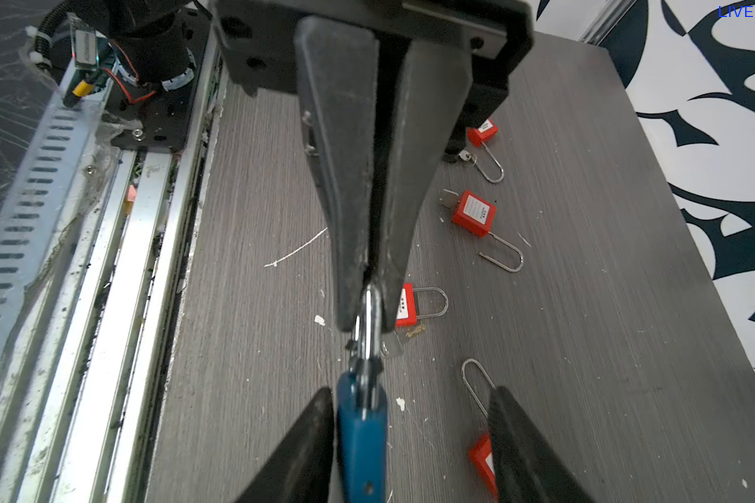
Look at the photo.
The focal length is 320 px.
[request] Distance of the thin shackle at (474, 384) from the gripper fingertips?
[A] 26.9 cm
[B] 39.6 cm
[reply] [A] 26.9 cm
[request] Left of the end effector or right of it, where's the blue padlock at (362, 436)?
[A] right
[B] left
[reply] [B] left
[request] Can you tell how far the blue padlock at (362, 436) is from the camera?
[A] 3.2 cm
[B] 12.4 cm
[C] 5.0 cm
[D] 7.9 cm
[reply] [D] 7.9 cm
